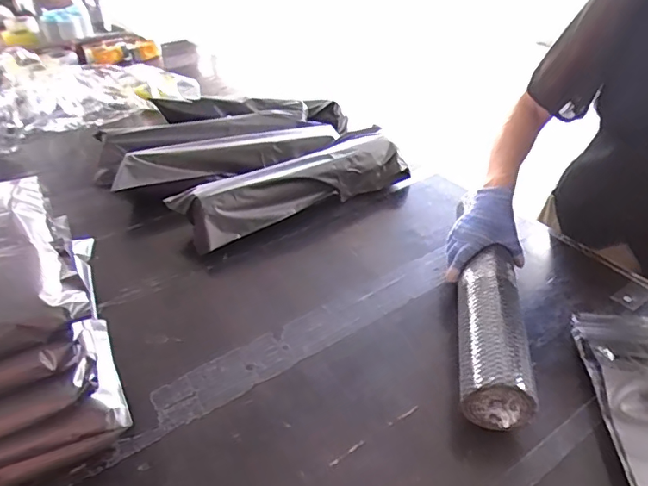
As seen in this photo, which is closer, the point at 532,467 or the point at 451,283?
the point at 532,467

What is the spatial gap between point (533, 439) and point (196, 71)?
196.0 cm

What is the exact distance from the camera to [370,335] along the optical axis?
844mm

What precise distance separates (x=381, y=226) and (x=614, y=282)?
18.70 inches

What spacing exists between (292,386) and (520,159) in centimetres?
59.5

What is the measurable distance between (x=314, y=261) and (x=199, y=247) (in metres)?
0.23

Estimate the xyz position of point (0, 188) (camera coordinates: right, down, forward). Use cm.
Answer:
(-55.0, -9.3, 85.1)

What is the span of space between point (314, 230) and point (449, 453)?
1.840ft

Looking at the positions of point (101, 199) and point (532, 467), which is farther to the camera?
point (101, 199)

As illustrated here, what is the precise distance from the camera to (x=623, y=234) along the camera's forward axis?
986 mm

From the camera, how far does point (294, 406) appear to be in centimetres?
72.5

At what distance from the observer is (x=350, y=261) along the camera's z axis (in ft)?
3.36

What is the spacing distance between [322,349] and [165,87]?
1152 millimetres

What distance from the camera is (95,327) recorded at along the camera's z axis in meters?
0.74

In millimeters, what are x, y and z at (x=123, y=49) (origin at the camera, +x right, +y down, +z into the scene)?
(-867, -838, 2168)

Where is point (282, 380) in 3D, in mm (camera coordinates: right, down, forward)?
(-64, 211, 768)

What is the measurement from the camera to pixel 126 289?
951 mm

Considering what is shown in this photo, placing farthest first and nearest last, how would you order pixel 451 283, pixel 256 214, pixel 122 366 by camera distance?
pixel 256 214 > pixel 451 283 > pixel 122 366

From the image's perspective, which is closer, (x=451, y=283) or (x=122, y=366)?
(x=122, y=366)

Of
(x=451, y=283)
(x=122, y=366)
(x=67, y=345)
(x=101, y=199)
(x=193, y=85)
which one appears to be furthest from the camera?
(x=193, y=85)

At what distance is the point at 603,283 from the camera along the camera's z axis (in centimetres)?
97.3

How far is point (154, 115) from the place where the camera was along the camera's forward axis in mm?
1544

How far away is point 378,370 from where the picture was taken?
77.1 cm
